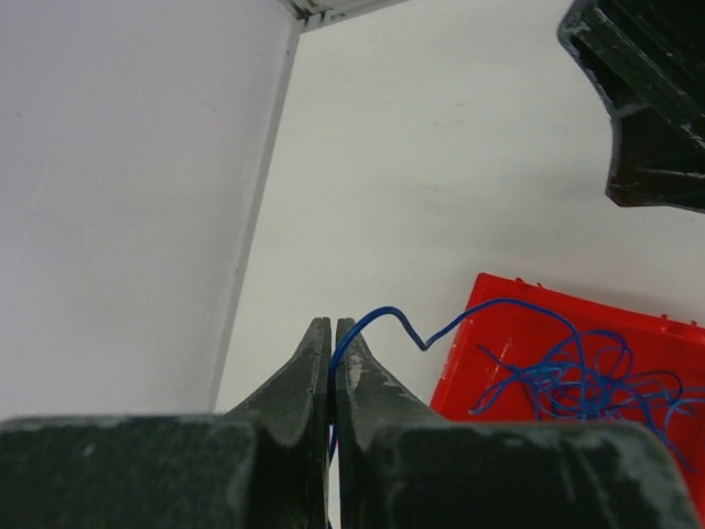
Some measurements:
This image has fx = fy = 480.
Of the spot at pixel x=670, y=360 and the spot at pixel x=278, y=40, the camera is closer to the spot at pixel x=670, y=360.
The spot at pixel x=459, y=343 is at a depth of 34 cm.
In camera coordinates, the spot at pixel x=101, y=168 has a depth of 47 cm.
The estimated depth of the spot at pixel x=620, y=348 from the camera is 34 cm.
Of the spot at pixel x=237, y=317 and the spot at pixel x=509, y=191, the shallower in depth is the spot at pixel x=509, y=191.
